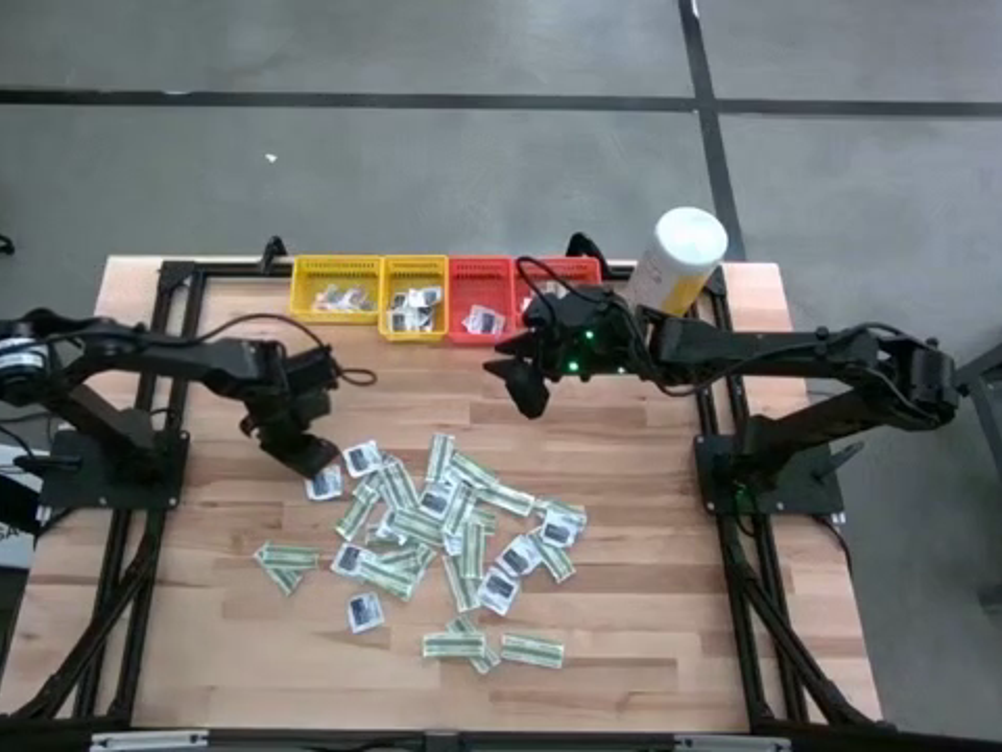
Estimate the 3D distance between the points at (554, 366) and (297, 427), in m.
0.378
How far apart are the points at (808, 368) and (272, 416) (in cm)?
65.9
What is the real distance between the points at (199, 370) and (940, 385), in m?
0.796
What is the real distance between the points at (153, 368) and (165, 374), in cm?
2.2
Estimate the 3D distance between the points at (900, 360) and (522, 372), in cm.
40.1
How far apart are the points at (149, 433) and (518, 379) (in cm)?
51.9
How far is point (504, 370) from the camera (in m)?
0.890
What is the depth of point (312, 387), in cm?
91.0
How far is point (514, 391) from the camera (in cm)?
81.6
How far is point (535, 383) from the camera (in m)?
0.824
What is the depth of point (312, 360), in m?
0.894
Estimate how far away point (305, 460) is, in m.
0.921
